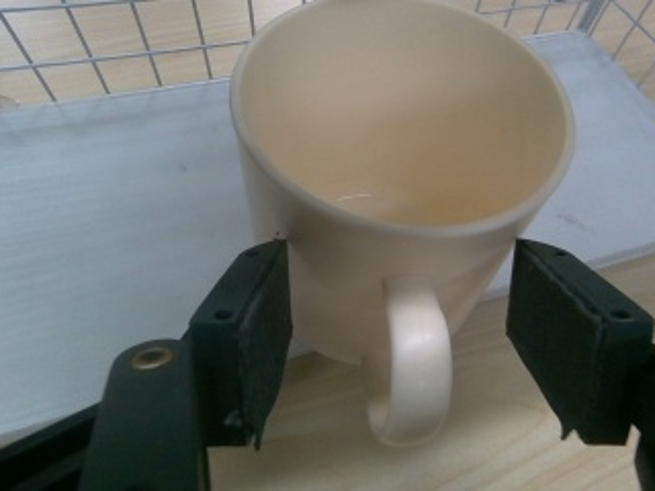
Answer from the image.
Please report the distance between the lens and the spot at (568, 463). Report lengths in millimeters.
161 mm
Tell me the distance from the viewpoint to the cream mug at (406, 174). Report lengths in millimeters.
188 mm
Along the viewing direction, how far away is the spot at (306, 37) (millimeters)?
137 mm
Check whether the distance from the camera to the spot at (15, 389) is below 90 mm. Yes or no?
No
